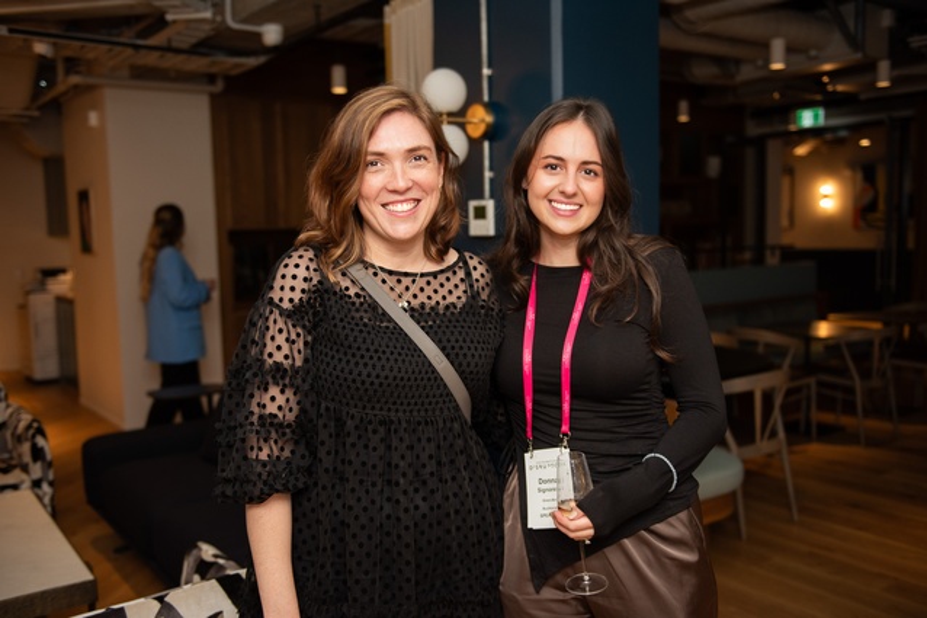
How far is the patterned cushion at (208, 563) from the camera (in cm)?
257.6
